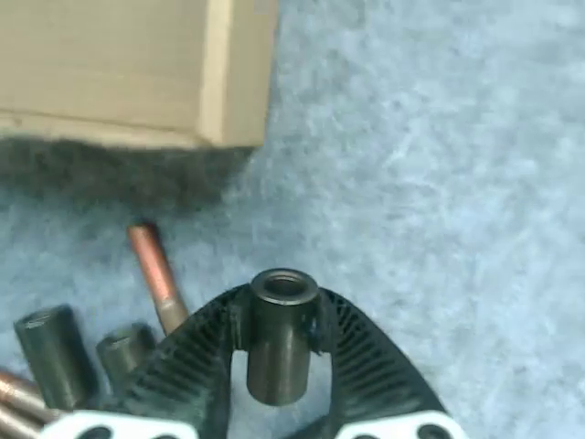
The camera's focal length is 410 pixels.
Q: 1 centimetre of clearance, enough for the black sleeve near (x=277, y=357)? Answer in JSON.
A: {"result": false}
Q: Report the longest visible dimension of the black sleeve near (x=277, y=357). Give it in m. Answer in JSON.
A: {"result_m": 0.039}
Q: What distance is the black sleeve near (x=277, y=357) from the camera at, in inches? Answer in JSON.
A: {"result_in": 4.4}
